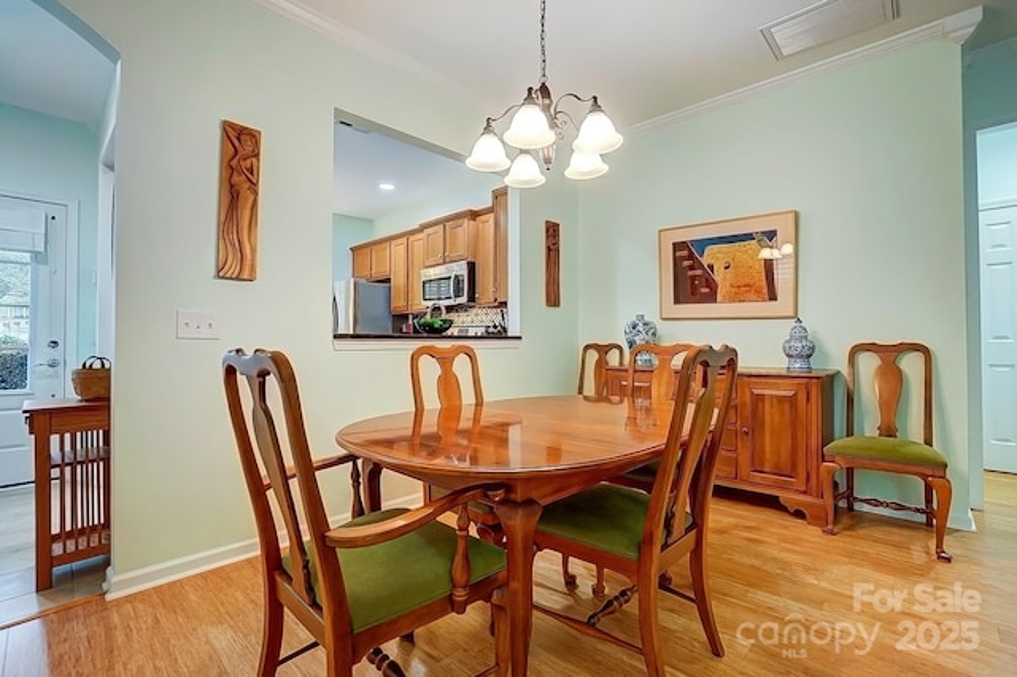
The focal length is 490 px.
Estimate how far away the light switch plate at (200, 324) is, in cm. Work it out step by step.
Endpoints: (175, 324), (218, 324)
True size: about 19.1 cm
Size in the image = 218 - 175 = 43 px
Distance from the camera = focal length * true size / size in the image = 490 * 19.1 / 43 = 217.7 cm
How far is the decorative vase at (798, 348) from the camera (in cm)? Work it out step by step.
Endpoints: (798, 318), (798, 371)
True size: about 32.2 cm
Size in the image = 371 - 318 = 53 px
Distance from the camera = focal length * true size / size in the image = 490 * 32.2 / 53 = 297.7 cm
